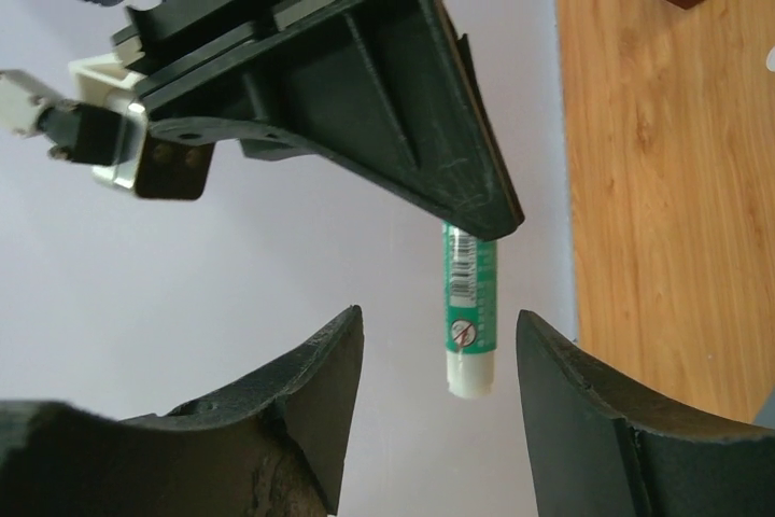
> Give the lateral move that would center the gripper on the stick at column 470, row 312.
0.010 meters to the right
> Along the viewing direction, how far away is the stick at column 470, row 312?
0.160 meters
